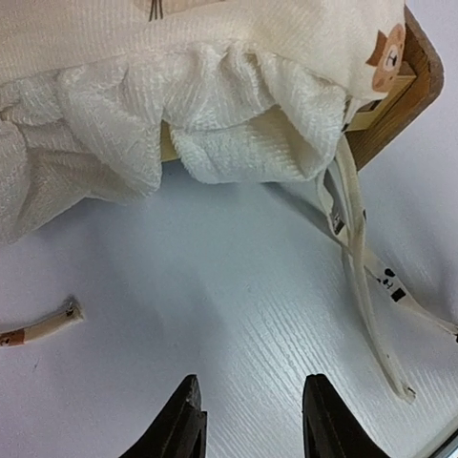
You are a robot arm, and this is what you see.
[request] how far in front of the tool tip is the cream strap at (16, 338), along the approach
Roughly is fine. Reply in plain English.
[reply] It's 2 inches.
[request] Looking at the gripper, is the cream strap at (16, 338) off to its left or its right? Reply in plain English.
[reply] Hmm, left.
